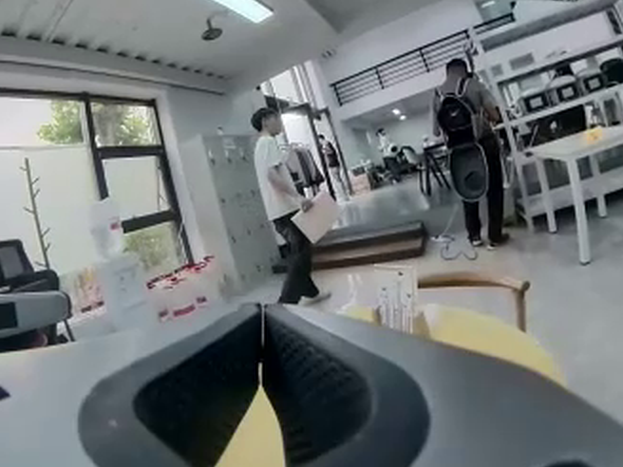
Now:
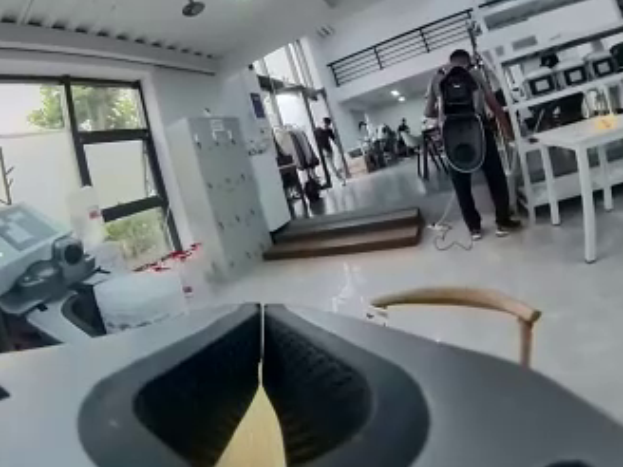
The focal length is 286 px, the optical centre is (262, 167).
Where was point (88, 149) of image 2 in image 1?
[106, 163]
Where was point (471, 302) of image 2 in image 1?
[473, 282]
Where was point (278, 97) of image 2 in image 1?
[283, 116]
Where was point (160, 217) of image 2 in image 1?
[173, 230]
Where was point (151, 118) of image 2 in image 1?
[165, 135]
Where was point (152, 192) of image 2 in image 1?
[165, 206]
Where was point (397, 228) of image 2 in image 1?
[402, 241]
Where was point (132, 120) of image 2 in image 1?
[142, 137]
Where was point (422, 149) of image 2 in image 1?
[424, 165]
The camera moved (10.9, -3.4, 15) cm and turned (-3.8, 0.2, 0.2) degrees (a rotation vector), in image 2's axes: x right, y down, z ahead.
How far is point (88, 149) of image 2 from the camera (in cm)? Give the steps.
In image 1: (106, 163)
Lens distortion: too large to triangulate
Estimated depth ~ 278.8 cm
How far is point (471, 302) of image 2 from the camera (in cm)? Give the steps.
In image 1: (473, 282)
Lens distortion: too large to triangulate
Estimated depth ~ 51.6 cm
